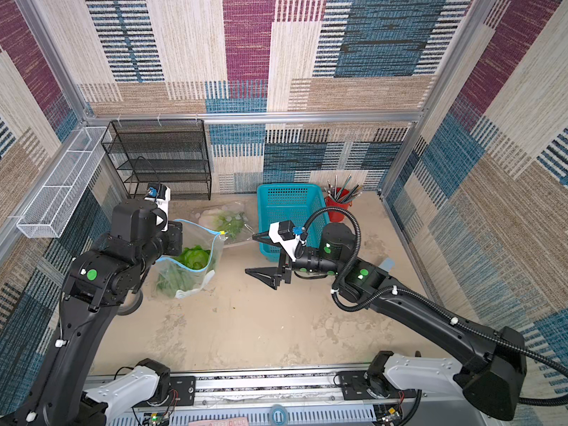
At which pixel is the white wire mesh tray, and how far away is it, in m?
(73, 172), 0.829 m
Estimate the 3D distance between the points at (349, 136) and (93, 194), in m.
1.011
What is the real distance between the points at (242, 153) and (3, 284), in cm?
84.8
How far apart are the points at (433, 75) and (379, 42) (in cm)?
23.4
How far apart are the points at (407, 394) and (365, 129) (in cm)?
87.4
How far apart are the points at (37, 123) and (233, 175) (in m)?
0.692
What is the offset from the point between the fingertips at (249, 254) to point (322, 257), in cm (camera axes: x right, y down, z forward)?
14.9, -0.1, -7.2
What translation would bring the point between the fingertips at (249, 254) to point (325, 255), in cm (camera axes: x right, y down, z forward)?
15.2, -0.7, -8.5
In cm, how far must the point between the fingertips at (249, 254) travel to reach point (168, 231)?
19.4
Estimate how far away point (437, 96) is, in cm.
89.3
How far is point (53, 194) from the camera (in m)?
0.761
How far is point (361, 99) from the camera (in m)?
0.926
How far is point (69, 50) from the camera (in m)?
0.794
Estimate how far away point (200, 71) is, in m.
0.843
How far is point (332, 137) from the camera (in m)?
1.057
